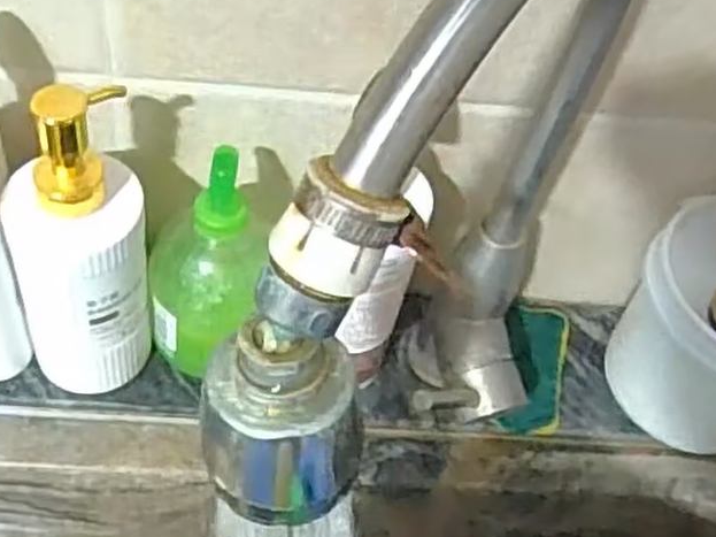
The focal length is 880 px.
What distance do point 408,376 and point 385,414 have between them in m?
0.033

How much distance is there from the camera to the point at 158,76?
48.0cm

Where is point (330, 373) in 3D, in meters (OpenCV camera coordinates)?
(-0.008, 0.030, 0.257)

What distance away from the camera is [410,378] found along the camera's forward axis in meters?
0.597

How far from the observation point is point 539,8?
18.90 inches

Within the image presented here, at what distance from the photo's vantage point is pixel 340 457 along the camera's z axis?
26.4 centimetres

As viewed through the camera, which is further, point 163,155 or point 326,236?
point 163,155

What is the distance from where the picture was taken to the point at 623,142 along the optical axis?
0.544 metres

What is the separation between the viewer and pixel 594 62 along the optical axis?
0.392 metres

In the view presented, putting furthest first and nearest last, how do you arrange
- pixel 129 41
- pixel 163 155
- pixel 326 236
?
pixel 163 155 → pixel 129 41 → pixel 326 236

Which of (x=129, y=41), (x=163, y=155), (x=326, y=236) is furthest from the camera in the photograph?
(x=163, y=155)

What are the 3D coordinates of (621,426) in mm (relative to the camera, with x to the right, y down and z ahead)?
(173, 104, 604)

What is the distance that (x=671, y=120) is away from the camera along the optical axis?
1.744 ft

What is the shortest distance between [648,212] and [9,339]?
1.372 ft

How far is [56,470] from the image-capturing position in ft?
1.741

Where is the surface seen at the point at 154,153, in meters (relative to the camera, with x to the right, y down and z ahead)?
(-0.123, -0.069, 0.519)

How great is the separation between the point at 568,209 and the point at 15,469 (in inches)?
15.19

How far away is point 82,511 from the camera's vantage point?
0.565m

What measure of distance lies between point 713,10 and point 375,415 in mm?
304

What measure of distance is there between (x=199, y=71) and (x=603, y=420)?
34.8 cm

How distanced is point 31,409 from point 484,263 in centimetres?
29.0
